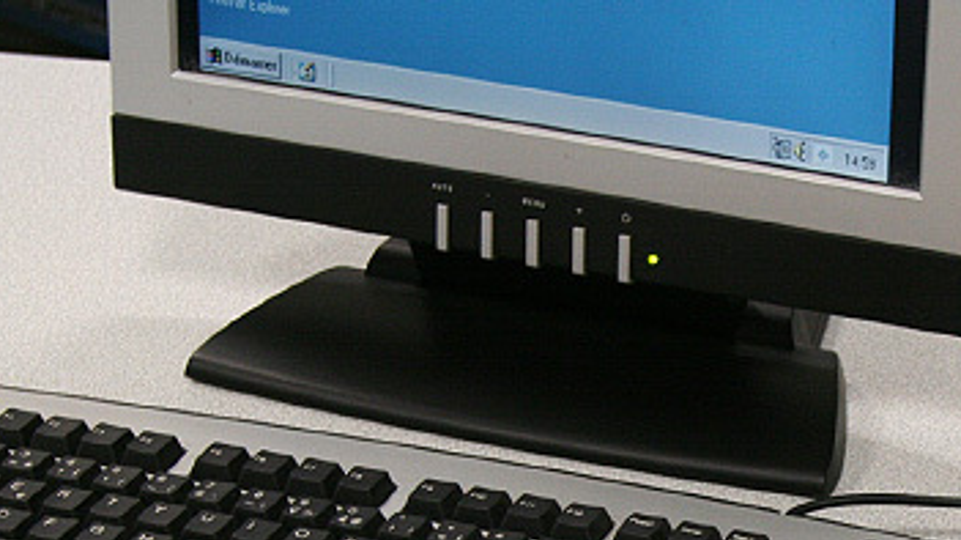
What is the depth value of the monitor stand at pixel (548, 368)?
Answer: 1.24 meters
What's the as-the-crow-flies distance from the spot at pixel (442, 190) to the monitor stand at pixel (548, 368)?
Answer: 0.08 meters
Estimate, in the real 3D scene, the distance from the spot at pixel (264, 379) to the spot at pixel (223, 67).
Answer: 0.13 meters
